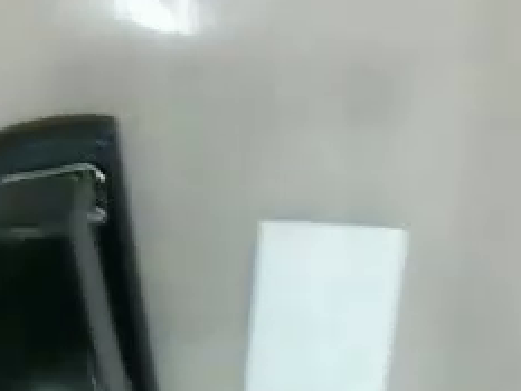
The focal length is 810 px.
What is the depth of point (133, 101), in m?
0.180
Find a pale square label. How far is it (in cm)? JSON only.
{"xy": [325, 318], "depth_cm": 19.5}
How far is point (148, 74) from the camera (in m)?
0.178
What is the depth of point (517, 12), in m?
0.170
